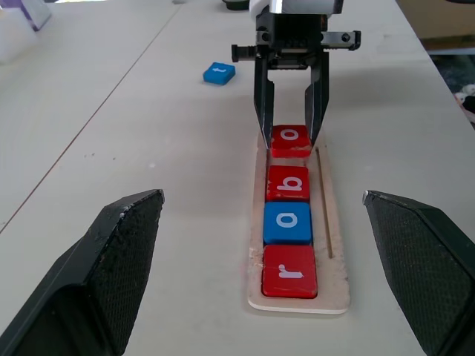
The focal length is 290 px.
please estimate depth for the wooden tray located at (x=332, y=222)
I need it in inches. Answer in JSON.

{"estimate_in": 7.9}

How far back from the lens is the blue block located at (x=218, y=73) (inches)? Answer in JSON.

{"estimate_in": 13.6}

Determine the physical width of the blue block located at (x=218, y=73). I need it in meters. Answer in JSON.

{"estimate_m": 0.034}

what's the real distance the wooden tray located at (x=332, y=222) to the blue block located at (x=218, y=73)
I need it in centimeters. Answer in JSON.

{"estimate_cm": 23.2}

